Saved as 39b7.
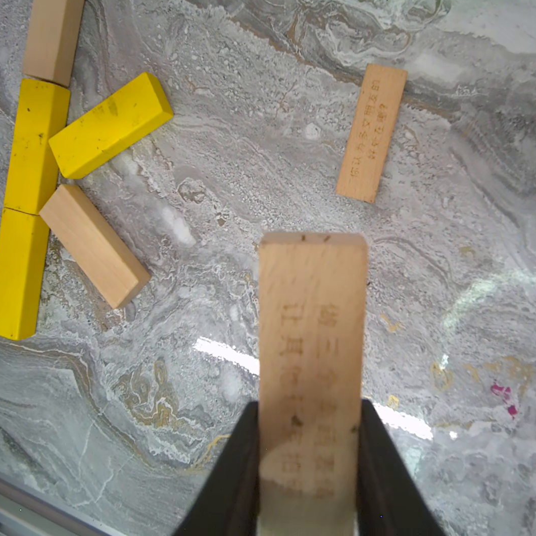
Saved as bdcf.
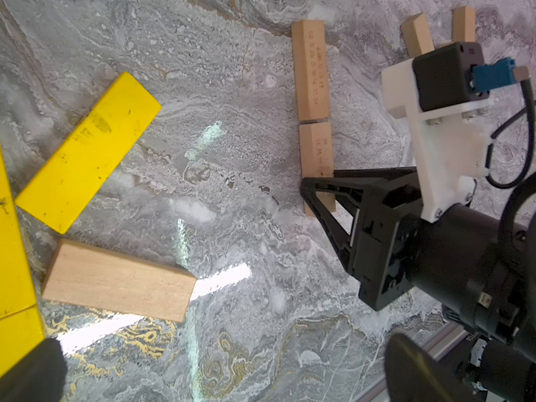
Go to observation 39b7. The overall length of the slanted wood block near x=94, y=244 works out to 9.2 cm.
